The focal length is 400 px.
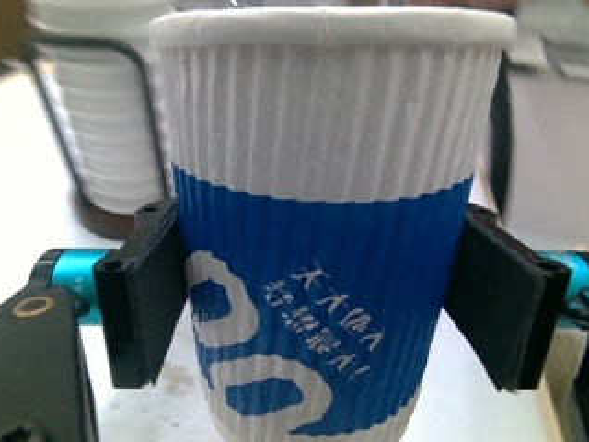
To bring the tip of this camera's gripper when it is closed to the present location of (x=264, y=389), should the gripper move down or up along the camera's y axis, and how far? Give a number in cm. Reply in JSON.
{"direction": "down", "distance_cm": 2.8}

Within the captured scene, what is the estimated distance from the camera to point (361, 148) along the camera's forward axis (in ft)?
0.201

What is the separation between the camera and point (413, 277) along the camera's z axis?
0.244ft

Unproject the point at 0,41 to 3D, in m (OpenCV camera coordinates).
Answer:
(-1.517, -0.928, 1.957)

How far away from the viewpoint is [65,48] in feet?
0.650

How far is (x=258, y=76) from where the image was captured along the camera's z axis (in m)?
0.058

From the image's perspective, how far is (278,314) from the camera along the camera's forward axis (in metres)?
0.074

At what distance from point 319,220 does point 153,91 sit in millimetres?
186

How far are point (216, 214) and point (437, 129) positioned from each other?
39 mm

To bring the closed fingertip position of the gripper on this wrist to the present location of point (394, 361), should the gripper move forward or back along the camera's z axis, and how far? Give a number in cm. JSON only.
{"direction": "back", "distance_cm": 3.2}

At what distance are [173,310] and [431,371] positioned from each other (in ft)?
0.558

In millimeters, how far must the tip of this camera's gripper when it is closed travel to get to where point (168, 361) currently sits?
130

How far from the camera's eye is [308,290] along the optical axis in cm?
7.1

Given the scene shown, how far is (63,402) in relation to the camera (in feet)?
0.152

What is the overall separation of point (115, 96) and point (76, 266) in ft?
0.557

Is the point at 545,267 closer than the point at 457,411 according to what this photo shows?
Yes

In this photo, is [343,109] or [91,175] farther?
[91,175]

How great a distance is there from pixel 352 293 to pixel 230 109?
38mm

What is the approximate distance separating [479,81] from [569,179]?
166.3 cm

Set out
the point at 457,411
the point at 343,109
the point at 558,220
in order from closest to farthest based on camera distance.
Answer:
the point at 343,109
the point at 457,411
the point at 558,220

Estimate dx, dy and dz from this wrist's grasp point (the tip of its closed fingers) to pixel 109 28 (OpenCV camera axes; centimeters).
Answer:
(-9.8, -10.4, 8.3)

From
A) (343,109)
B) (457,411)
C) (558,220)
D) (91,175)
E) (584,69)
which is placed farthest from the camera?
(584,69)

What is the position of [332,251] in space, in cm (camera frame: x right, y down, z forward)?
(0.6, 0.5, 6.8)

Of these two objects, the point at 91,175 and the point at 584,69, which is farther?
the point at 584,69

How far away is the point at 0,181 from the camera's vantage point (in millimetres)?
307

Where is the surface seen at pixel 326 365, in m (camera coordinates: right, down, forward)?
(0.006, 0.028, 0.077)

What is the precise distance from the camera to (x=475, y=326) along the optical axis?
0.282 feet
